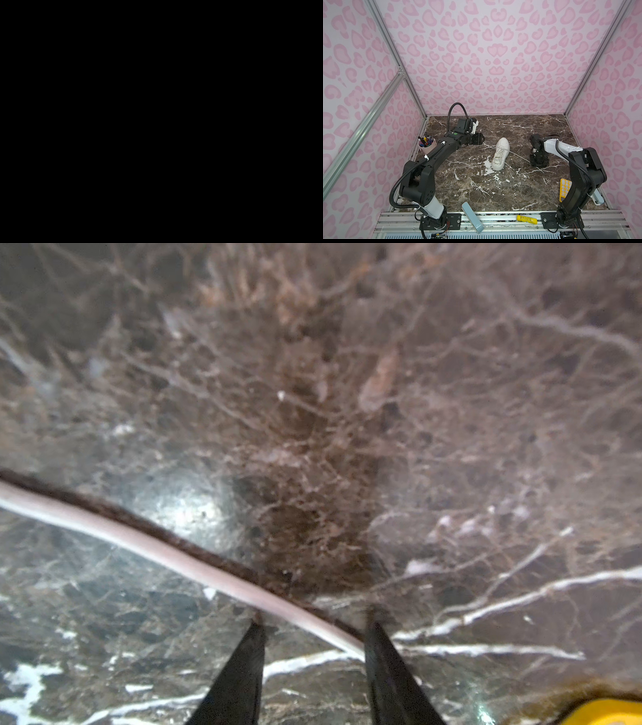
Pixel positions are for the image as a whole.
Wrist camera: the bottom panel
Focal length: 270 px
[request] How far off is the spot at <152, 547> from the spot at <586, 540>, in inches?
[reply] 5.2 in
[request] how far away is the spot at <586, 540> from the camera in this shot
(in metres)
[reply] 0.087 m
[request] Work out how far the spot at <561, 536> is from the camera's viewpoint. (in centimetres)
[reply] 8.6 cm
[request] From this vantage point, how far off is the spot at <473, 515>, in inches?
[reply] 3.1 in
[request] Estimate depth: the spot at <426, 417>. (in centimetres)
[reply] 6.5 cm
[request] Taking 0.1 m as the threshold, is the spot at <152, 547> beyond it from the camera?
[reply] no
